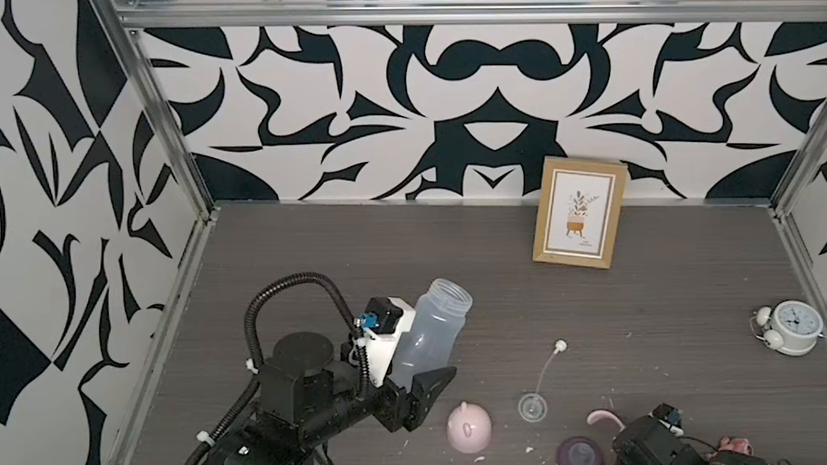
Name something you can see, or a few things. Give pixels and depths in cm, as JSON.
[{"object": "wooden picture frame", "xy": [581, 201], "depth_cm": 109.1}, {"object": "pink bottle cap dome", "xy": [469, 427], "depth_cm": 88.2}, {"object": "white alarm clock", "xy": [793, 326], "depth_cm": 100.1}]
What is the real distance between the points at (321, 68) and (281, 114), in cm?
12.9
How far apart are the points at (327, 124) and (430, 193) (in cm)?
24.9
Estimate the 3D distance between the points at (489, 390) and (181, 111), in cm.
74.2
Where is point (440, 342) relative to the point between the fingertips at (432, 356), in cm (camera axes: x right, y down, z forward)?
1.1, -2.3, -4.8
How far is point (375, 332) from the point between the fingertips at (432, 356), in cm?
13.7
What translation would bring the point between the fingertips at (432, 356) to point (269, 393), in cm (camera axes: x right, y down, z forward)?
-14.0, 0.8, -18.5
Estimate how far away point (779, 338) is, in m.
0.99
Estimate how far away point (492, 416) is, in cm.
92.5
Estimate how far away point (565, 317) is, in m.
1.08
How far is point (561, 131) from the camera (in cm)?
116.1
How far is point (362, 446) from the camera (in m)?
0.92
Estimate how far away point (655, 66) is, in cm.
104.8
